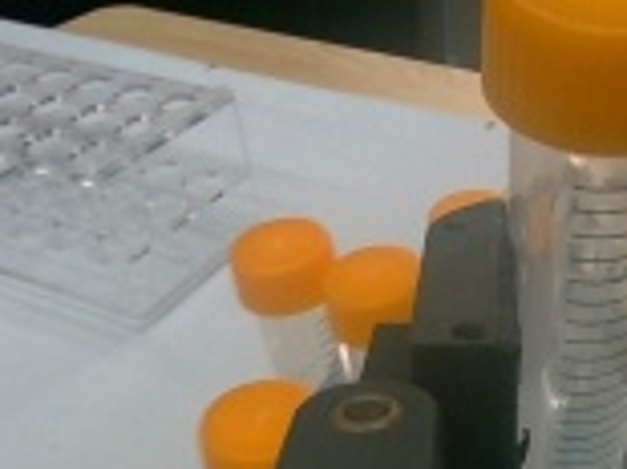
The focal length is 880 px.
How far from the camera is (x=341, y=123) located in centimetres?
51.5

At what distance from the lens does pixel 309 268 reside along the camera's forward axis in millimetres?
179

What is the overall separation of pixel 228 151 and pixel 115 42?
1.060 ft

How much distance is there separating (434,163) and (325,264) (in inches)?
11.56

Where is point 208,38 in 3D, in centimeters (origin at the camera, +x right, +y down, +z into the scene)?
(-7.2, -14.5, 69.7)

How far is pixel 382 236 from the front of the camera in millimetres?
415

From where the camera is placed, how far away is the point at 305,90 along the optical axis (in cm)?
55.8

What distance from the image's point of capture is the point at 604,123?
0.202 feet

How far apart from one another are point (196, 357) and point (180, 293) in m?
0.043

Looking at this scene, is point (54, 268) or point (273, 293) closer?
point (273, 293)

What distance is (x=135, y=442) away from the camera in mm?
327

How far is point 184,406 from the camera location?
1.113 ft

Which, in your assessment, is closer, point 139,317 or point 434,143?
point 139,317

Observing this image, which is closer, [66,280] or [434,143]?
[66,280]

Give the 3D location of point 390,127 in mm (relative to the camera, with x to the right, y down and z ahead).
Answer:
(45, -60, 505)

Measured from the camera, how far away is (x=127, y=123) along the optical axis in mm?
382
